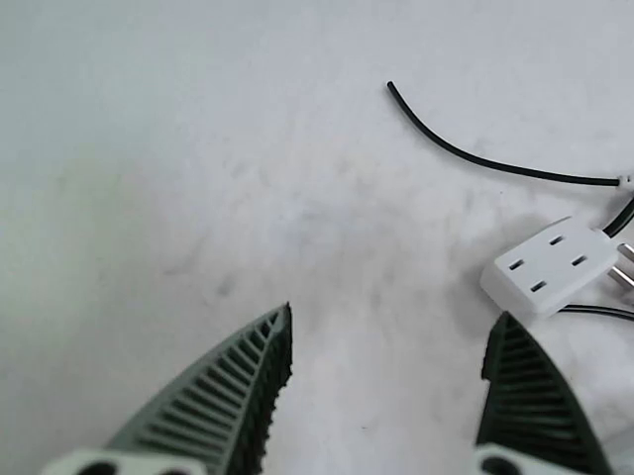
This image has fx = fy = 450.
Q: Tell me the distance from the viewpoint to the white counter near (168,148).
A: roughly 207 mm
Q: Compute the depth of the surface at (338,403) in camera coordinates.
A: roughly 170 mm
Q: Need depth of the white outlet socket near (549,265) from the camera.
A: roughly 168 mm
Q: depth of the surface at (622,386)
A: roughly 169 mm
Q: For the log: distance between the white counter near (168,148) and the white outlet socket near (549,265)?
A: roughly 166 mm
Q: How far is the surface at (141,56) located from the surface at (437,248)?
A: roughly 168 mm
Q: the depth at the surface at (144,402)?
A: roughly 173 mm
